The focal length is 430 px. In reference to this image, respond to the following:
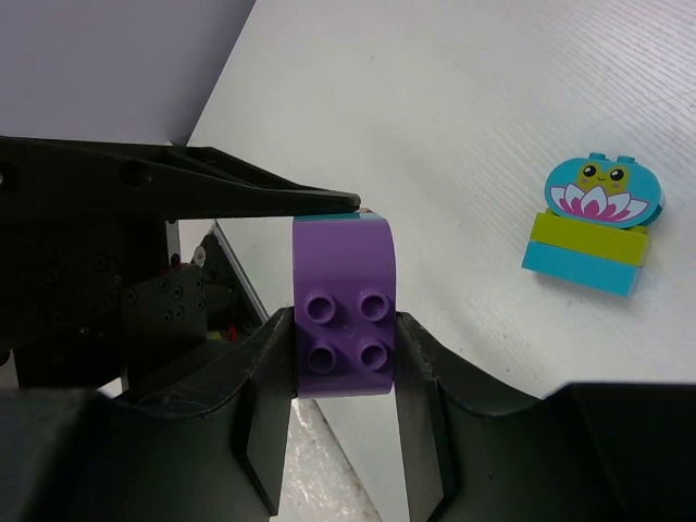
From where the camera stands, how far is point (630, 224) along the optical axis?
24.6cm

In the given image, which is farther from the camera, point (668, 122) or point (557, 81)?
point (557, 81)

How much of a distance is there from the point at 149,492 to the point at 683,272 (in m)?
0.305

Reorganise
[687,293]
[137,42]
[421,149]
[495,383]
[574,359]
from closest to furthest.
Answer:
[495,383] < [687,293] < [574,359] < [421,149] < [137,42]

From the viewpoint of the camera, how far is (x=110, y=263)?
152 mm

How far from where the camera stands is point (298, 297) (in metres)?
0.130

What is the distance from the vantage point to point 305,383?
134mm

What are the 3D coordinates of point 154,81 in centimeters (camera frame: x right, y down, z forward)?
(-26.3, -24.8, 59.1)

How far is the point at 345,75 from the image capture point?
431 millimetres

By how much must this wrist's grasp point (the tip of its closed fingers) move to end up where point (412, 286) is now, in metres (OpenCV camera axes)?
(0.060, 0.003, 0.227)

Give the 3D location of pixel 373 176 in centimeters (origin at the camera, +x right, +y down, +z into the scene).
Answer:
(2.8, -7.8, 40.5)

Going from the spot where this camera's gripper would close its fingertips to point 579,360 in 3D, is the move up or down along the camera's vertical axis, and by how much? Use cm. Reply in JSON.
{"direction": "down", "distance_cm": 4.8}

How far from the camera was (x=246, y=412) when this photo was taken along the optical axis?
0.244 feet

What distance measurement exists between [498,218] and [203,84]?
50.1 cm

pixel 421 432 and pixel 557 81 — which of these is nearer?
pixel 421 432

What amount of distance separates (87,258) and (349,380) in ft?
0.318

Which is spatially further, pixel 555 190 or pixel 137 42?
pixel 137 42

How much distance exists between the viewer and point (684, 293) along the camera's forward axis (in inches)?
9.94

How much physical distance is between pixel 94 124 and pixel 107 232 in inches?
21.41

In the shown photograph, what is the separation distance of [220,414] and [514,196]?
30.4 centimetres

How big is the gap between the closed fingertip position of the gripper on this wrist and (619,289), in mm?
190

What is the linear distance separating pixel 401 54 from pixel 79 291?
34.3 cm

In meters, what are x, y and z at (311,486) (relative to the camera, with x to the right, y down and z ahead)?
(-0.034, 0.241, 0.451)

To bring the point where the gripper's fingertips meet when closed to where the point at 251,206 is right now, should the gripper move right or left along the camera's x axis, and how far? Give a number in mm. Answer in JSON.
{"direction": "left", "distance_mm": 32}

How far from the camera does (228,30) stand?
591 millimetres

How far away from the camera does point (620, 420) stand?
32 millimetres

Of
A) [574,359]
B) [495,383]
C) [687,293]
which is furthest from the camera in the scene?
[574,359]
